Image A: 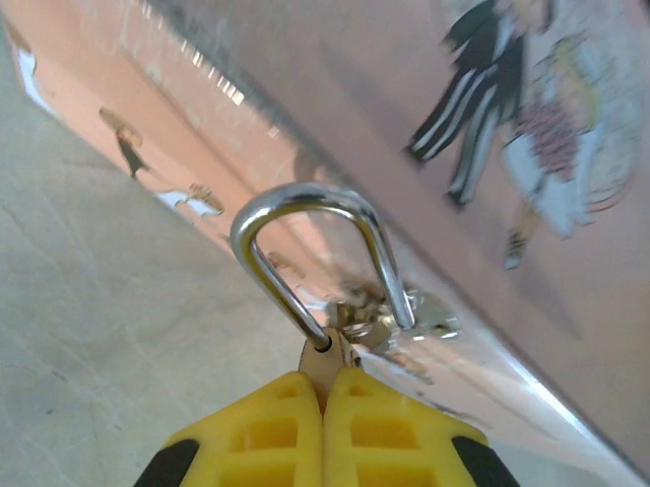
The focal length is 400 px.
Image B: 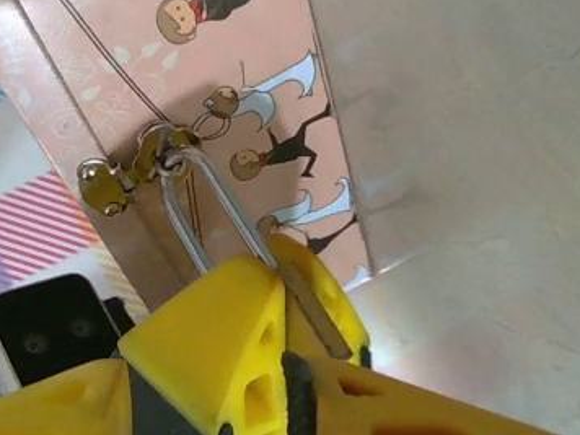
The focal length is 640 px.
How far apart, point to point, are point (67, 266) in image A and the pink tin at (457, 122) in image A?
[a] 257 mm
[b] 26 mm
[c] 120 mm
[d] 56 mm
c
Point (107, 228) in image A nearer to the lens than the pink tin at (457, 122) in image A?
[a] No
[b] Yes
a
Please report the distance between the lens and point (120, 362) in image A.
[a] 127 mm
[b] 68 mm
a
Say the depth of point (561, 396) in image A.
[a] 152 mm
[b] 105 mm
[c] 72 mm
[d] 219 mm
b
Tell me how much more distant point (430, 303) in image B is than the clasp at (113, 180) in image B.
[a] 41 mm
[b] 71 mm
a
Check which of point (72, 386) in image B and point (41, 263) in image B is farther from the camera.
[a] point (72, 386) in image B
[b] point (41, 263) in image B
b
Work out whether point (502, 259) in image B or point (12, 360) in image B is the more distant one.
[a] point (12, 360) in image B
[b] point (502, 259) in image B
a
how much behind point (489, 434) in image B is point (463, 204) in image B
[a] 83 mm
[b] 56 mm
a
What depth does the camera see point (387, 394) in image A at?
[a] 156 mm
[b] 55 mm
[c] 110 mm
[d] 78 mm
d
